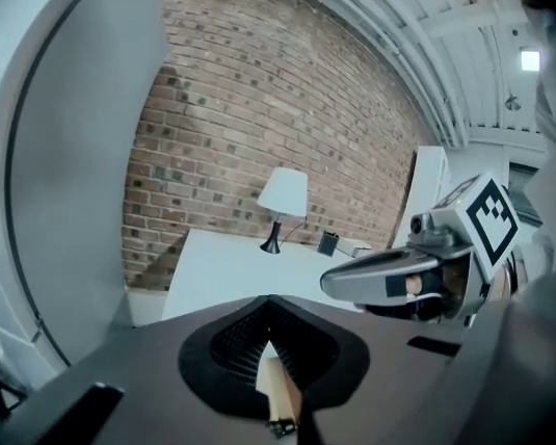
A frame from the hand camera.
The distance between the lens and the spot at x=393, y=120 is 106.5 centimetres.
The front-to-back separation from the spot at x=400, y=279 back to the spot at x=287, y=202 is 47.5 centimetres.
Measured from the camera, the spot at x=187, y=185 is 60.3 centimetres away.
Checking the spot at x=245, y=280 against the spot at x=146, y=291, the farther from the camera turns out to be the spot at x=146, y=291.
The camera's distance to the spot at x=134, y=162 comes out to 47.3 centimetres.
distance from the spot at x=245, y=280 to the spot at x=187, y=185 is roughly 47.7 centimetres
